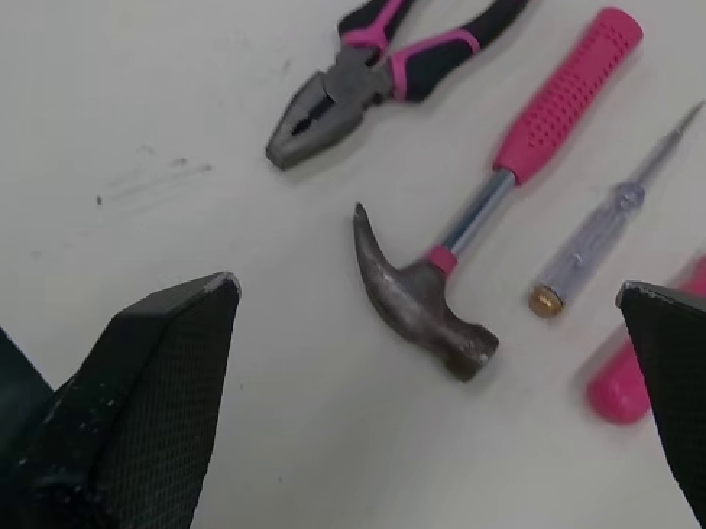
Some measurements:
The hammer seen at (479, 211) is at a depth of 21.8cm.
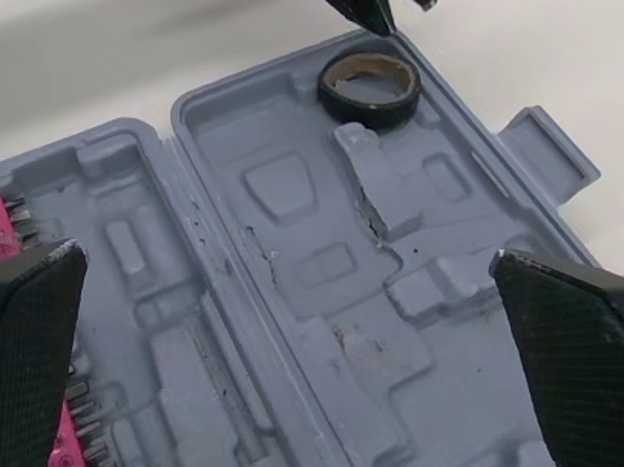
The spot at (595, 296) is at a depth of 7.9cm.
